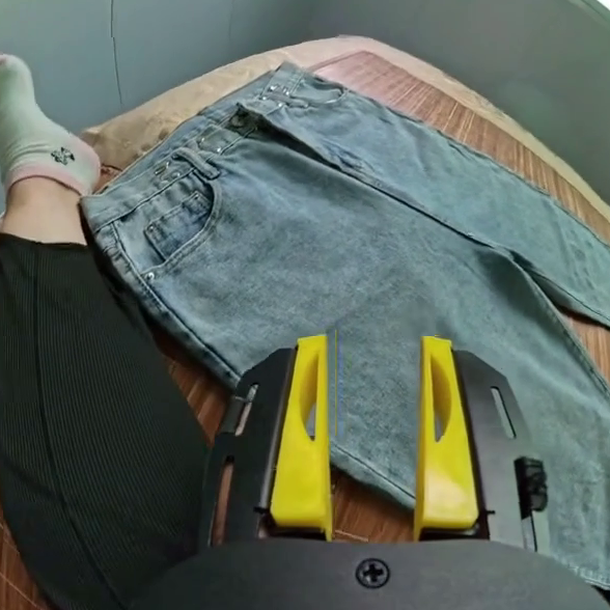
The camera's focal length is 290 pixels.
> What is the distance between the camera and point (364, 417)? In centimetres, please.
22.4
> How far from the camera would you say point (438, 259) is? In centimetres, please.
30.1
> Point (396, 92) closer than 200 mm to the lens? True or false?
False
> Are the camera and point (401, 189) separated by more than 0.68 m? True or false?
False
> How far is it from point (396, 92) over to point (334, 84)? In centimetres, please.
17.4
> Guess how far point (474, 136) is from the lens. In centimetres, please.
51.2
